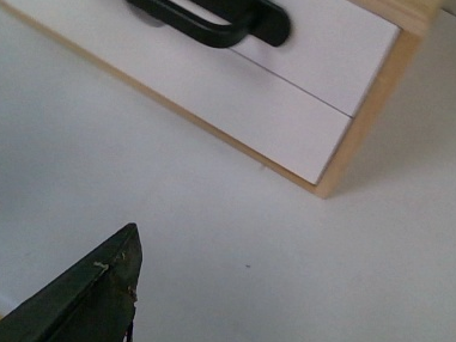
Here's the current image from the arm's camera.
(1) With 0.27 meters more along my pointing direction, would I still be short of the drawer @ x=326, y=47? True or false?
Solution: false
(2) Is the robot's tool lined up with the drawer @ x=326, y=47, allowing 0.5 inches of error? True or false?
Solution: false
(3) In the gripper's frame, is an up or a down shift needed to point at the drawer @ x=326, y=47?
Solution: down
